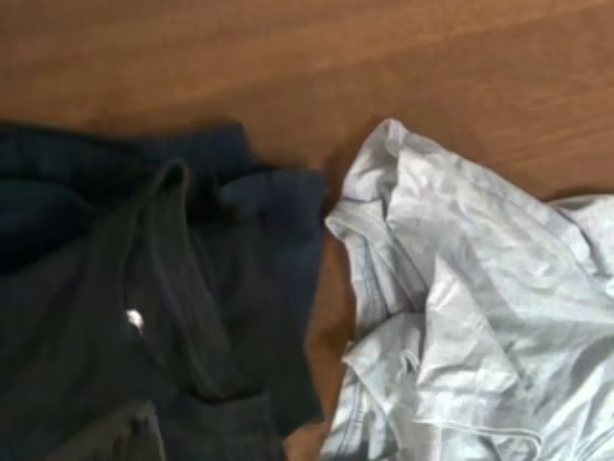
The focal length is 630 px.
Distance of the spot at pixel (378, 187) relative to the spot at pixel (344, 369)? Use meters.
Close to 0.125 meters.
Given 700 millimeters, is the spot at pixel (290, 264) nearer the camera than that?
yep
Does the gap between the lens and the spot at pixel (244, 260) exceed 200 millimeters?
yep
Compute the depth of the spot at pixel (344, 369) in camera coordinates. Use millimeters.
425 millimeters, roughly.
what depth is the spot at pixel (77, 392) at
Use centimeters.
I'd estimate 37.3 centimeters.
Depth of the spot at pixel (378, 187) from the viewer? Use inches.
The spot at pixel (378, 187) sits about 16.4 inches away.
